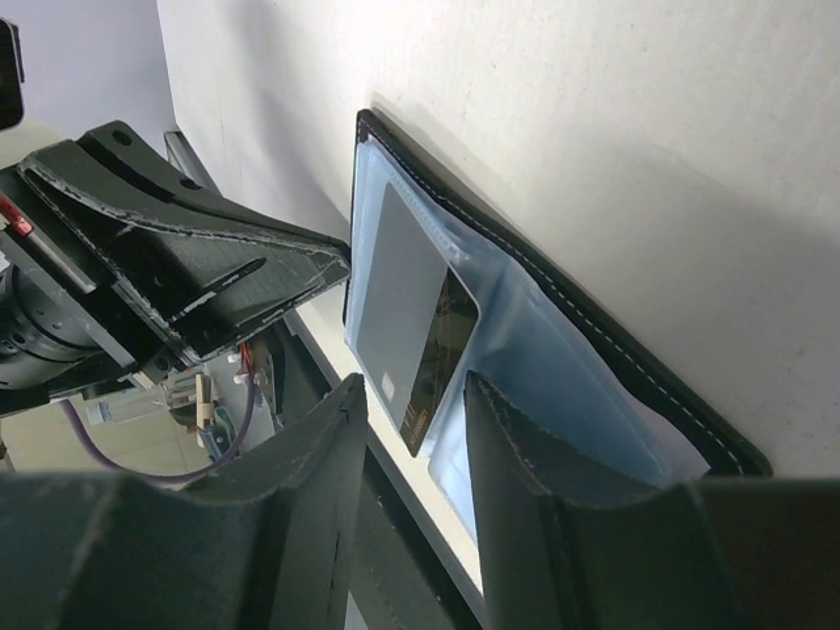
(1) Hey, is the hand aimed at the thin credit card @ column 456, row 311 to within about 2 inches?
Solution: Yes.
